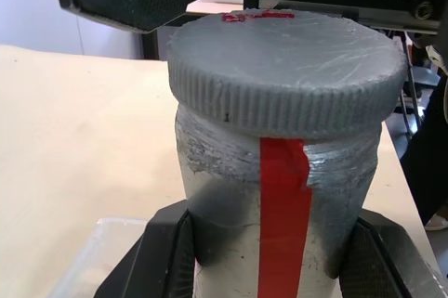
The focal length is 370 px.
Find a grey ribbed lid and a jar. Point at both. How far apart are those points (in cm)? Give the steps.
Grey ribbed lid: pixel (285, 64), depth ~ 6.4 cm
Jar: pixel (269, 273), depth ~ 7.9 cm
Gap in the image plane ~ 4.0 cm
Depth gap = 7.9 - 6.4 = 1.5 cm
Total distance = sqrt(gap in the image plane**2 + depth gap**2) = sqrt(4.0**2 + 1.5**2) = 4.3 cm
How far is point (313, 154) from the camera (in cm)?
6.4
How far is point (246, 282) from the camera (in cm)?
8.2
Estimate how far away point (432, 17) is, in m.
0.11
